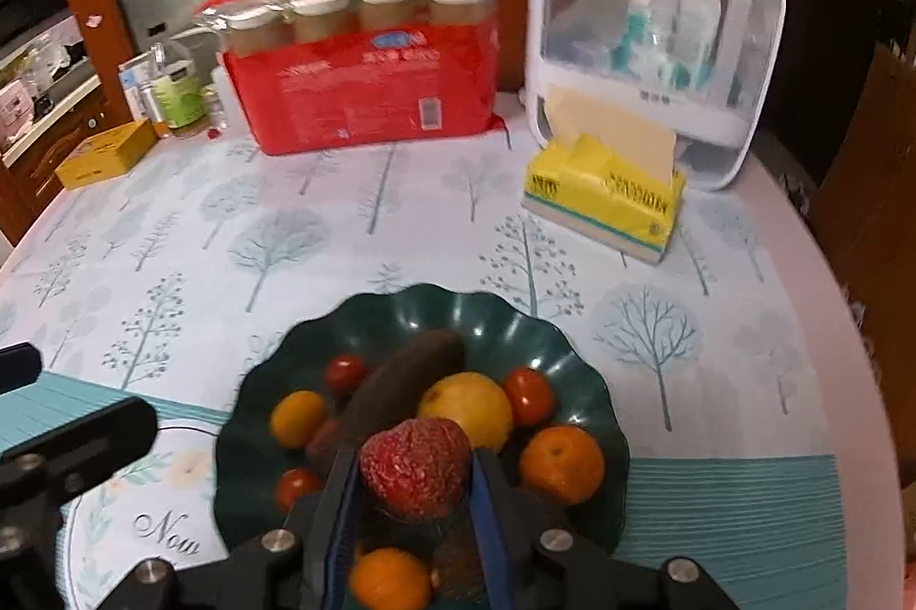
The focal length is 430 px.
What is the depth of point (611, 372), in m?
0.28
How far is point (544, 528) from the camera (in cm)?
8.0
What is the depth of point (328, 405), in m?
0.27
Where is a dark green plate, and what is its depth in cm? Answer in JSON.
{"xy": [414, 306], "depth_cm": 29.3}
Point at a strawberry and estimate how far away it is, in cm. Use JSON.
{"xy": [414, 468], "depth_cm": 10.5}
